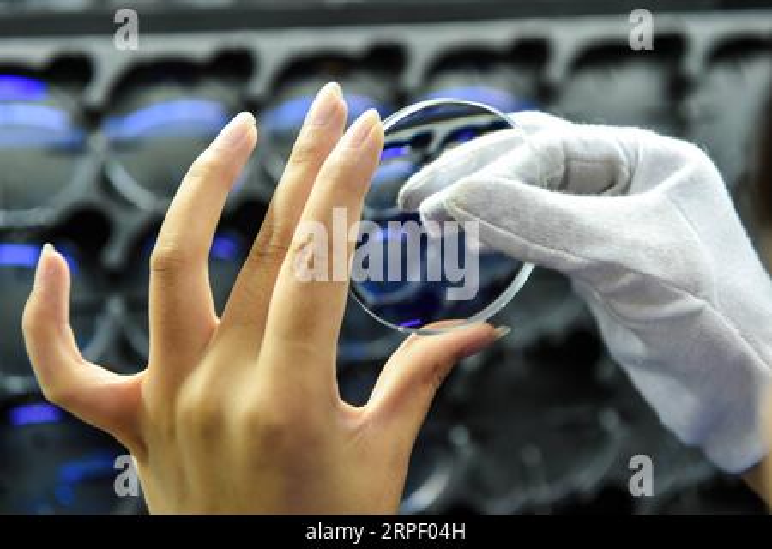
For a two-finger grasp, how wide is the clear lens at [433, 249]?
A: 7 centimetres
B: 11 centimetres
=> A
